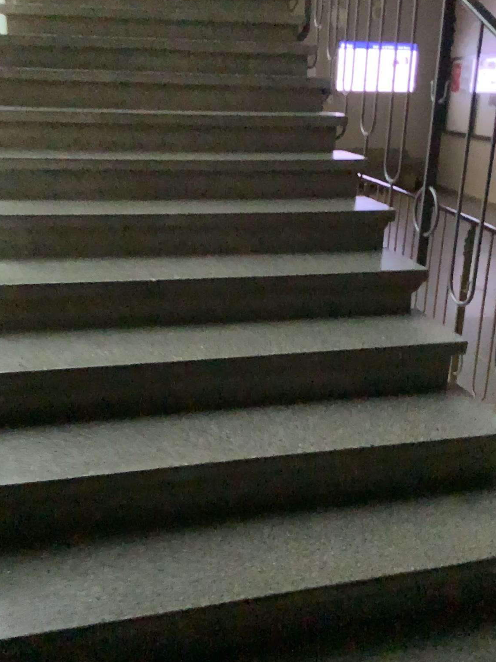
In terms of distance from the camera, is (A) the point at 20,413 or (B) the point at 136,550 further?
(A) the point at 20,413

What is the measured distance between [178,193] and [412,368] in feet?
3.71

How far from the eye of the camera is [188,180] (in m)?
2.73

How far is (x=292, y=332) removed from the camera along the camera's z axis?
2.15 metres

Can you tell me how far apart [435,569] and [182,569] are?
23.5 inches

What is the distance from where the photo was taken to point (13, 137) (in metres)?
2.81

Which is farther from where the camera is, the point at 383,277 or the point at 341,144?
the point at 341,144

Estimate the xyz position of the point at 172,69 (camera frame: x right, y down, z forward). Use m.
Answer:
(-0.36, -1.26, 3.27)

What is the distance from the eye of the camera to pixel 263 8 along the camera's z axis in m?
3.75

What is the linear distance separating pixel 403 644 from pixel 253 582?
1.25 feet

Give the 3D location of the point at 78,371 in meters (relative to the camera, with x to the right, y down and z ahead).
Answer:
(-0.48, 0.12, 1.95)

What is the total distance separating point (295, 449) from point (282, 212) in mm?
1072

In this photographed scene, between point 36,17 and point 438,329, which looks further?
point 36,17

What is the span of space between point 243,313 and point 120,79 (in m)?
1.51

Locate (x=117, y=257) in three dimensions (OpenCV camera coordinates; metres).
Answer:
(-0.46, -0.25, 2.39)

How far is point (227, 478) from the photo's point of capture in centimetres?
178

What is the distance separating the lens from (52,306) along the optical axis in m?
2.19

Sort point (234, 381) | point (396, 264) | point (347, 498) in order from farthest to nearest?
point (396, 264), point (234, 381), point (347, 498)

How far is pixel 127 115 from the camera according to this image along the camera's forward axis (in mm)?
2970

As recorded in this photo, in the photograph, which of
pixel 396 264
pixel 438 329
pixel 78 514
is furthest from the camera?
pixel 396 264

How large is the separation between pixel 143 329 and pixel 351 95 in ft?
4.96

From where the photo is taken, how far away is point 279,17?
368cm

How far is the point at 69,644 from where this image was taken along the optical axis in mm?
1505
